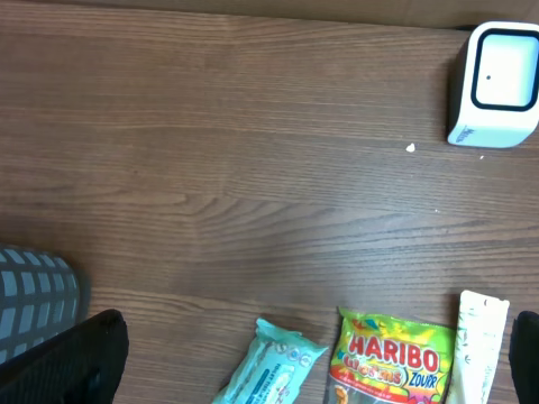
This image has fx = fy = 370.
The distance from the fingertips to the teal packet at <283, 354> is 326 mm.
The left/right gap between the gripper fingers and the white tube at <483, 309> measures 187 mm to the right.
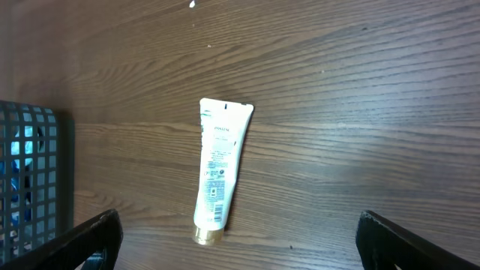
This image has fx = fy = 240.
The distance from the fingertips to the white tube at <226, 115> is 266 mm.
